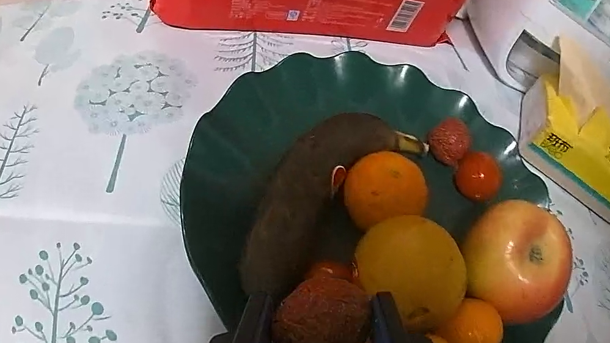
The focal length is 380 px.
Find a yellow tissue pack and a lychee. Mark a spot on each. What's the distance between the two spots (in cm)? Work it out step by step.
Yellow tissue pack: at (584, 156), depth ≈ 26.2 cm
Lychee: at (449, 142), depth ≈ 23.7 cm
Offset in the image plane ≈ 14.2 cm
Depth offset = 26.2 - 23.7 = 2.5 cm
Straight-line distance = √(offset in the image plane² + depth offset²) = √(14.2² + 2.5²) = 14.4 cm
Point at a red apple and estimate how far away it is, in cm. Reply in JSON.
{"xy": [519, 263], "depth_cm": 16.6}
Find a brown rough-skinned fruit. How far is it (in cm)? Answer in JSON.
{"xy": [322, 324], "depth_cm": 10.9}
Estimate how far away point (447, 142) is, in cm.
23.8
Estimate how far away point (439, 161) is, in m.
0.25
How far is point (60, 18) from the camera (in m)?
0.26
